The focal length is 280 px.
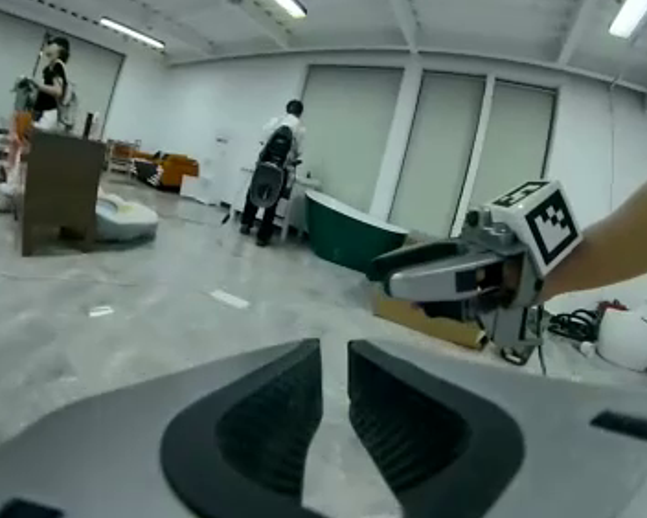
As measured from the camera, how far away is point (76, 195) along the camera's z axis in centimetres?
140.9

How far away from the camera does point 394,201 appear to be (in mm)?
3502

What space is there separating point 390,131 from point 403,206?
1.036 metres

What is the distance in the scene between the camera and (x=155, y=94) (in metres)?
5.147

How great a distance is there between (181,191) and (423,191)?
13.099 feet

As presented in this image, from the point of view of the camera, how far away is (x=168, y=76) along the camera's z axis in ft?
16.648

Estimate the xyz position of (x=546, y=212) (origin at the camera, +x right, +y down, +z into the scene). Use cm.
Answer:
(20.2, -3.5, 20.6)

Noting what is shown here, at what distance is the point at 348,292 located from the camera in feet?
7.660

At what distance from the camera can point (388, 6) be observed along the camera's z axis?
223.8cm

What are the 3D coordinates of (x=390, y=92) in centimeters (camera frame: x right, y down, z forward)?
(91.8, -224.2, 324.9)

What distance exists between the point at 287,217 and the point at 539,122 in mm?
3361

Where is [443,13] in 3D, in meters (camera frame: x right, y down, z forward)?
(1.313, -2.596, 2.099)

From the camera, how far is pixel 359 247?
2891mm

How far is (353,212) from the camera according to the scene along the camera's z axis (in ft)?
10.822

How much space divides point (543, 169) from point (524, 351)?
2.262 meters

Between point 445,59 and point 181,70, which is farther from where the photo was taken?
point 181,70

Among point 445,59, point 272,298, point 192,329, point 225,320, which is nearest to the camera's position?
point 192,329

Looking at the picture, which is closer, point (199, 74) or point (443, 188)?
point (443, 188)

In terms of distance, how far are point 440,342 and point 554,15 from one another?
123.43 inches

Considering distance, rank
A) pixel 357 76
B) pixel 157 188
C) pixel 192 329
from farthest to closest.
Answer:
pixel 157 188, pixel 357 76, pixel 192 329

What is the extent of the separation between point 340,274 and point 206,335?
1.635m

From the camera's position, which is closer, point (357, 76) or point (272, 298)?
point (272, 298)

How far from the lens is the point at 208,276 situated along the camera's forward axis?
1.932m
